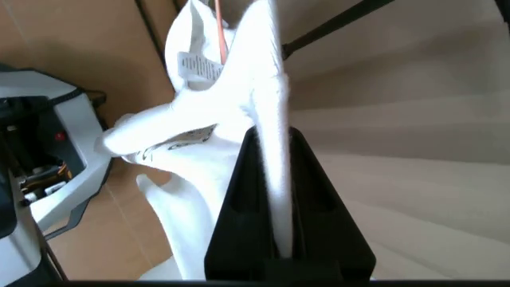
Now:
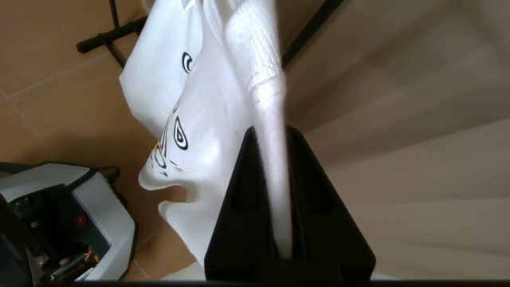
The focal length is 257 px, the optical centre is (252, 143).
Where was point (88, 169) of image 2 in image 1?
[74, 88]
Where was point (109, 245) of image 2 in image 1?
[84, 166]
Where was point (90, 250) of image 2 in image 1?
[64, 165]
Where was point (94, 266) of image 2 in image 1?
[66, 181]
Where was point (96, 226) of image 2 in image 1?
[74, 145]
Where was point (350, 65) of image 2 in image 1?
[358, 60]
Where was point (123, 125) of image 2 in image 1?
[118, 49]
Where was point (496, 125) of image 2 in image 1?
[462, 160]
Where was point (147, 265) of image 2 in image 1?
[116, 189]
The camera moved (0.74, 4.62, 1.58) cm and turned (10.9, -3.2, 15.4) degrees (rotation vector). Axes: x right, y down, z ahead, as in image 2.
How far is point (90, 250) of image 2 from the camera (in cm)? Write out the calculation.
In image 1: (64, 165)
Lens distortion: small
With the camera's turn undone = (64, 165) rotated by (-10.9, 3.2, -15.4) degrees = (95, 262)
Disparity in y = 262 − 250 = 12 px
Pixels from centre = 262 − 143 = 119 px
Depth = (focal length × move down − pixels from centre × move ahead) / disparity = (257 × 4.62 − 119 × 1.58) / 12 = (1187.34 − 188.02) / 12 = 999.32 / 12 = 83.3 cm
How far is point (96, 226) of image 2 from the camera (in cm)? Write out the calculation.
In image 1: (74, 145)
Lens distortion: small
With the camera's turn undone = (74, 145) rotated by (-10.9, 3.2, -15.4) degrees = (102, 239)
Disparity in y = 239 − 226 = 13 px
Pixels from centre = 239 − 143 = 96 px
Depth = (focal length × move down − pixels from centre × move ahead) / disparity = (257 × 4.62 − 96 × 1.58) / 13 = (1187.34 − 151.68) / 13 = 1035.66 / 13 = 79.7 cm
